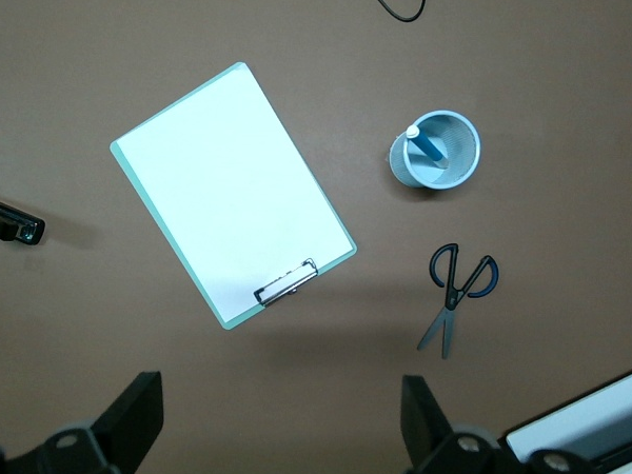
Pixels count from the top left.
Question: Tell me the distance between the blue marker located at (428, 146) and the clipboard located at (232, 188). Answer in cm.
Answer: Best guess: 26.5 cm.

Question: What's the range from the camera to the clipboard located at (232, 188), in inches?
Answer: 22.3 in, roughly.

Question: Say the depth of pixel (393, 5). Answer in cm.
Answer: It's 55.1 cm away.

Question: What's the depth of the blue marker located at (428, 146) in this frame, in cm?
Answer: It's 49.8 cm away.

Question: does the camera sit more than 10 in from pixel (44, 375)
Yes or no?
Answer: Yes.

